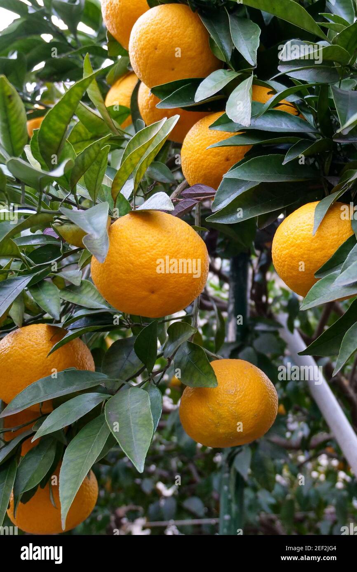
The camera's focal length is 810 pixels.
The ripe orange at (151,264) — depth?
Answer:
57.2 cm.
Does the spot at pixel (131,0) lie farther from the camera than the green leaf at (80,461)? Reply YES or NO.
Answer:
YES.
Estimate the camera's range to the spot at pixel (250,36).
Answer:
63.4 cm.
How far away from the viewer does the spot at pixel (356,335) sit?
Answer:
52.8 cm.
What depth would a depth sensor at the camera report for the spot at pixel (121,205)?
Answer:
61.0 cm.
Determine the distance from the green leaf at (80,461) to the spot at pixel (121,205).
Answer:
19.2 cm.
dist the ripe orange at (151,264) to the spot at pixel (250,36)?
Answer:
20.6 cm.
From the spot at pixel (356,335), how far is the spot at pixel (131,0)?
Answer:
37.0 cm.
